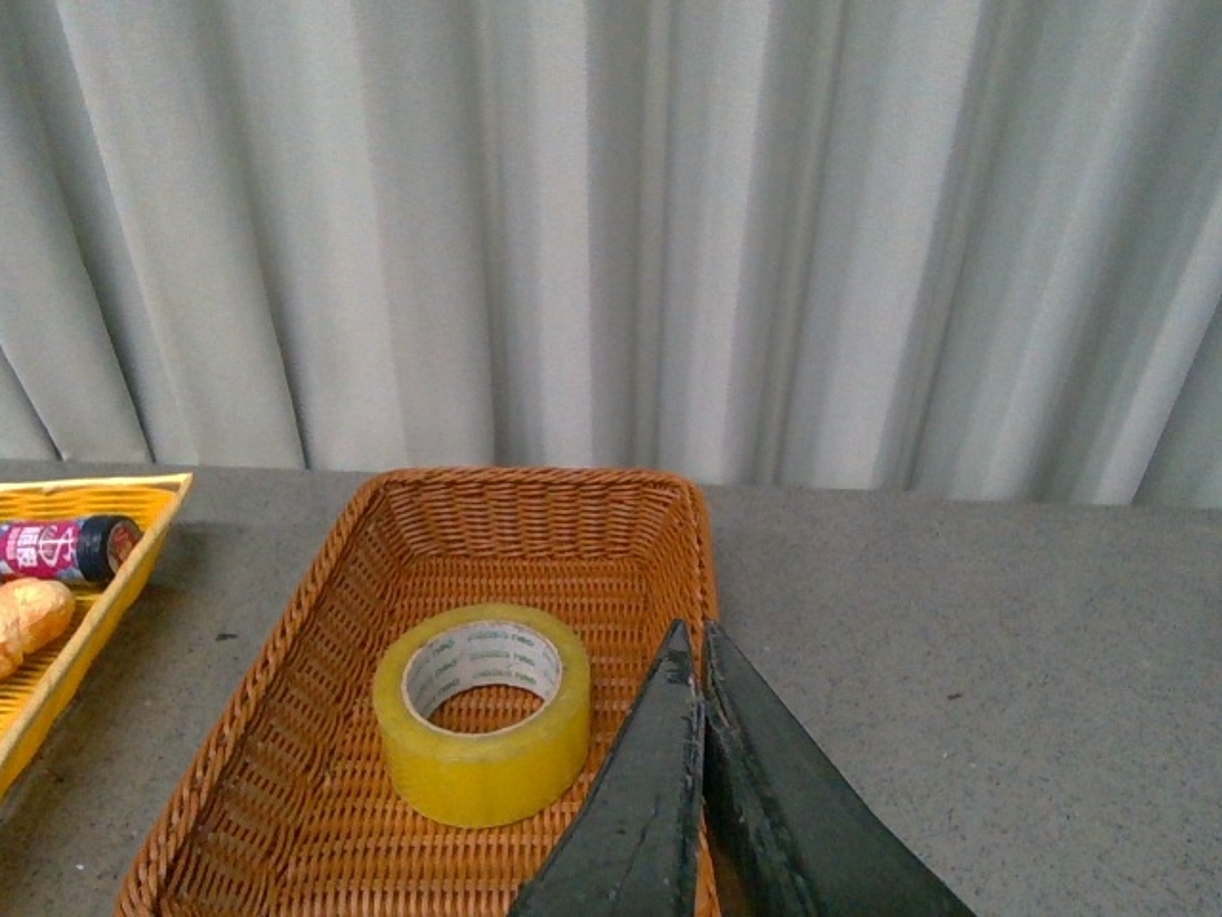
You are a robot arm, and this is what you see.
Question: Could you tell me the width of the tape located at x=461, y=778?
Answer: Looks like 4.0 in.

